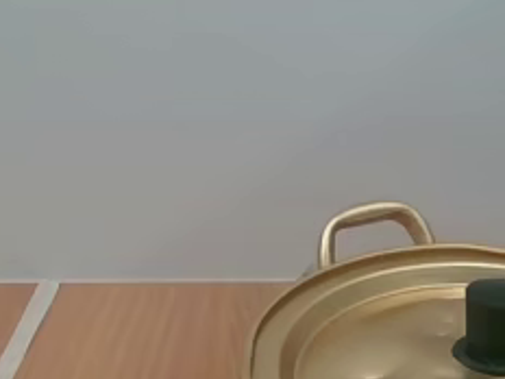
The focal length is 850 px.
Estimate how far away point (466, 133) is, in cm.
45.9
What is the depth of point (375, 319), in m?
0.323
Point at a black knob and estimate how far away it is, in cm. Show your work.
Location: (495, 349)
Endpoints: (495, 279), (495, 375)
Size in pixels = 375 - 279 = 96 px
Physical size ≈ 3.2 cm
Distance = focal length · physical size / size in pixels = 850 · 3.2 / 96 = 28.3 cm
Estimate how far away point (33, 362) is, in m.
0.428
